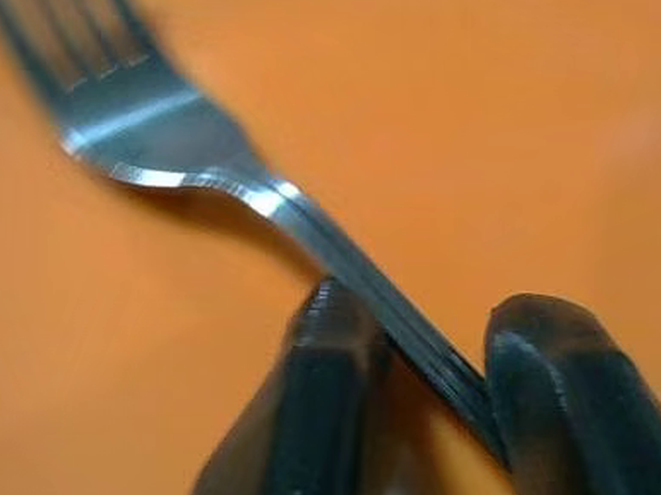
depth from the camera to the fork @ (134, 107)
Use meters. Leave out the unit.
0.119
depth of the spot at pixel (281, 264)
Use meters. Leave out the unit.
0.108
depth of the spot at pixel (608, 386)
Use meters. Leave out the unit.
0.070
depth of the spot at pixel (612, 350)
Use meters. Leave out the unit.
0.076
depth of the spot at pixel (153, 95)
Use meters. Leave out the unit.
0.120
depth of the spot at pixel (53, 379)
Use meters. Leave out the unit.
0.096
